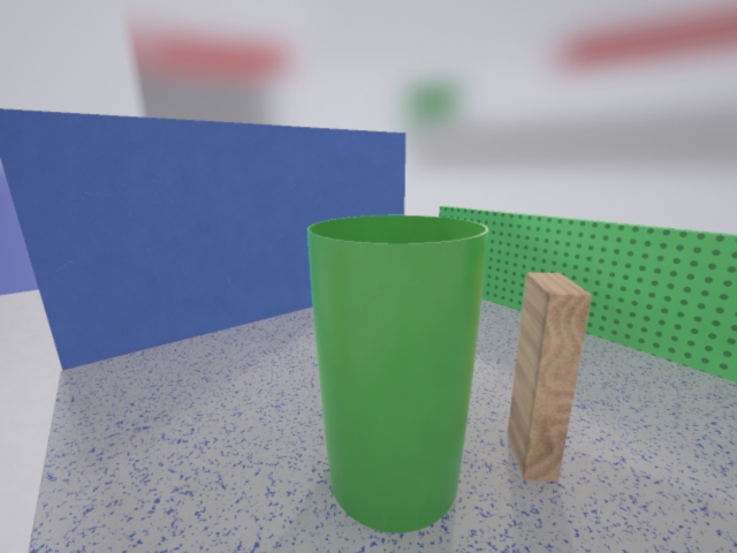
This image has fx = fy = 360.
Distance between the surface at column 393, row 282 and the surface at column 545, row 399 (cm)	18.7 centimetres
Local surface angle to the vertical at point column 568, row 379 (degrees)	0 deg
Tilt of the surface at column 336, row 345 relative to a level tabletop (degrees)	89 deg
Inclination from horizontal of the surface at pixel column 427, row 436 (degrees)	88 deg
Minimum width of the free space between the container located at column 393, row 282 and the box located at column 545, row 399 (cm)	5.3 centimetres
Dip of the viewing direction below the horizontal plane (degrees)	17 deg
